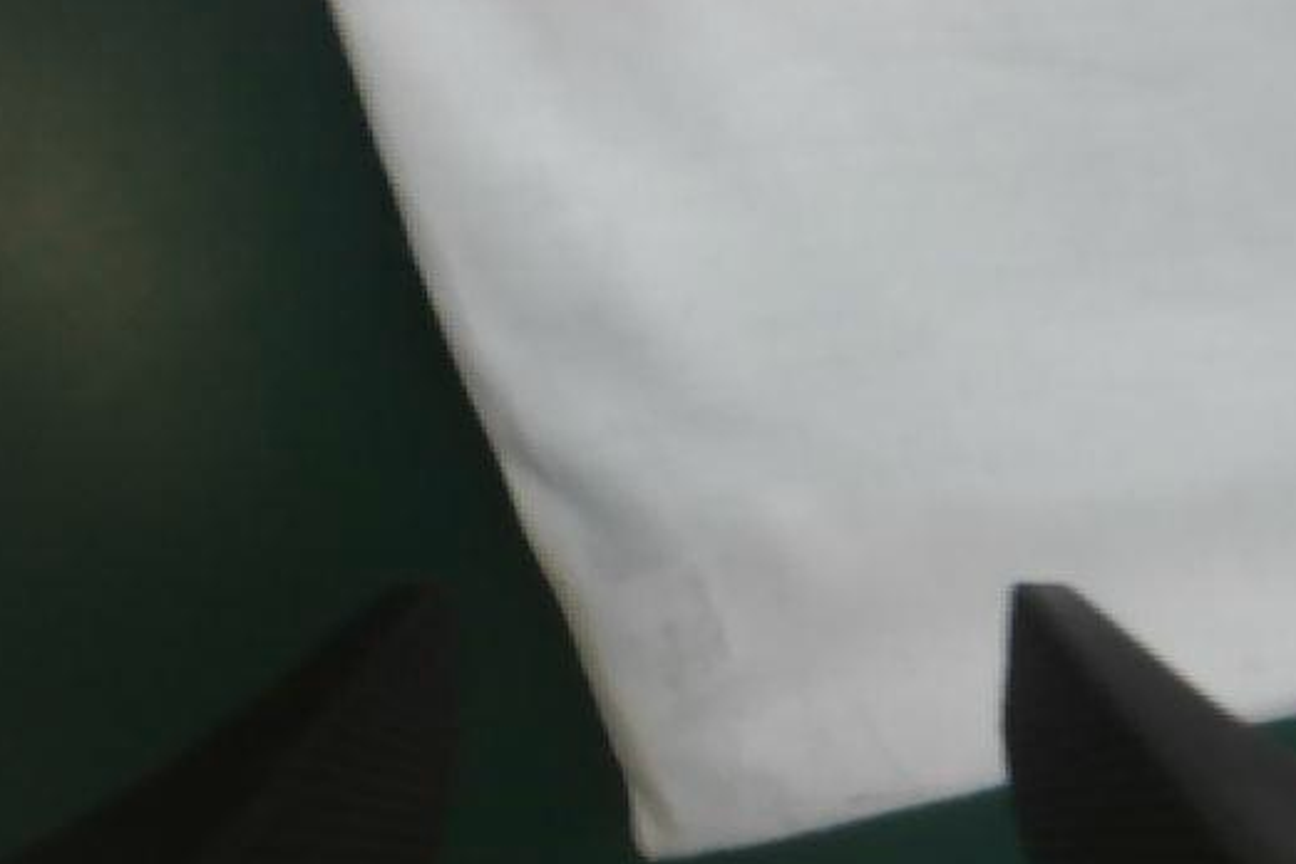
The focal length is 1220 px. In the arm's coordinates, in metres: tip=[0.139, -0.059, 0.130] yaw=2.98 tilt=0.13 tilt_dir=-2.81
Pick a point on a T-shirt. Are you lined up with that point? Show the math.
T-shirt: at (939, 261)
Where the gripper would land: (695, 469)
Offset right in the picture ≈ 0.034 m
Offset up in the picture ≈ 0.027 m
Picture right, in the arm's axes = (cos(yaw), sin(yaw)) = (cos(2.98), sin(2.98)) = (-0.987, 0.161)
Picture up, in the arm's axes = (-sin(yaw), cos(yaw)) = (-0.161, -0.987)
Move = offset right * picture right + offset up * picture up = 0.034 * (-0.987, 0.161) + 0.027 * (-0.161, -0.987) = (-0.038, -0.021) m
Goal = tip + move = (0.139, -0.059) + (-0.038, -0.021) = (0.101, -0.080) m
Length of the move = sqrt((-0.038)^2 + (-0.021)^2) = 0.043 m
Lined up (within 0.02 m)? 0.043 >= 0.02, so no
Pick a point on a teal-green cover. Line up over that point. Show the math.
Teal-green cover: at (142, 311)
Where the gripper would land: (695, 469)
Offset right in the picture ≈ -0.067 m
Offset up in the picture ≈ 0.028 m
Picture right, in the arm's axes = (cos(yaw), sin(yaw)) = (cos(2.98), sin(2.98)) = (-0.987, 0.161)
Picture up, in the arm's axes = (-sin(yaw), cos(yaw)) = (-0.161, -0.987)
Move = offset right * picture right + offset up * picture up = -0.067 * (-0.987, 0.161) + 0.028 * (-0.161, -0.987) = (0.062, -0.038) m
Goal = tip + move = (0.139, -0.059) + (0.062, -0.038) = (0.201, -0.097) m
Length of the move = sqrt(0.062^2 + (-0.038)^2) = 0.073 m
Lined up to begin with (within 0.02 m)? 0.073 >= 0.02, so no
